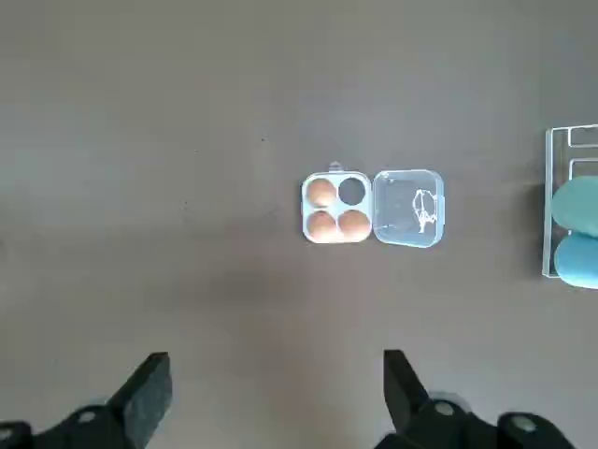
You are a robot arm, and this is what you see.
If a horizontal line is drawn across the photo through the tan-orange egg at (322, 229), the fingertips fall below it.
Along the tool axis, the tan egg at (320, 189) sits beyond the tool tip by 382 millimetres.
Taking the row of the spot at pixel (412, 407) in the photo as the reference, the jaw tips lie above it.
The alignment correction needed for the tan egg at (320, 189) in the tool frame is 37 millimetres to the right and 64 millimetres up.
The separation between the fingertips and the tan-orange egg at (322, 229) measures 368 millimetres.
